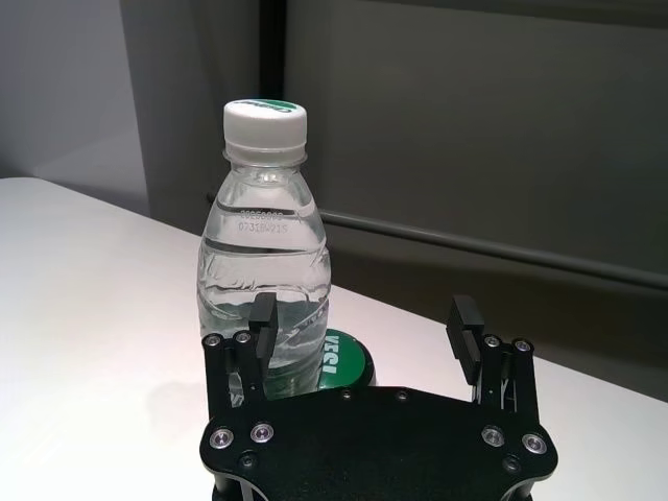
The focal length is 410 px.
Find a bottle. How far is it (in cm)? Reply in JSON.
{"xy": [263, 260], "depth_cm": 16.6}
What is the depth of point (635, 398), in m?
0.354
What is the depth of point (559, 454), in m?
0.300
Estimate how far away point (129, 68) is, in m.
0.505
